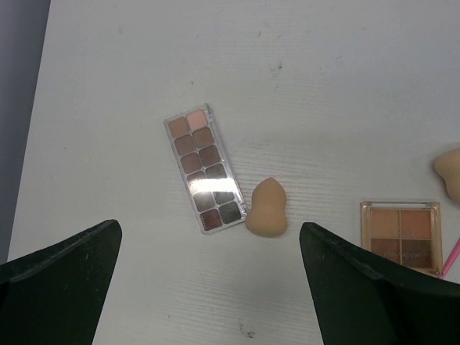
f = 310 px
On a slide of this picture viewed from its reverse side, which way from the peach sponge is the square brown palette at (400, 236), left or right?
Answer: left
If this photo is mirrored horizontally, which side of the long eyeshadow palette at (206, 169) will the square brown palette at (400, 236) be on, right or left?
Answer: left
